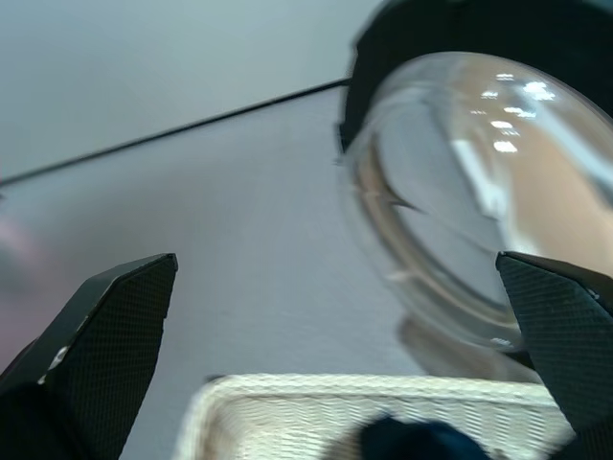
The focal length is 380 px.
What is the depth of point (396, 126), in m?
0.337
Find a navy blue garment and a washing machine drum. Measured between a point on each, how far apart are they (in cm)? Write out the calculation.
Navy blue garment: at (388, 440), depth ≈ 28.4 cm
Washing machine drum: at (475, 128), depth ≈ 27.6 cm
Gap across the image ≈ 24.5 cm
Depth gap = 28.4 - 27.6 = 0.8 cm
Straight-line distance = √(gap across the image² + depth gap²) = √(24.5² + 0.8²) = 24.5 cm
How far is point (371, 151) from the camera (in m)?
0.375
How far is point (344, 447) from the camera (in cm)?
30.8
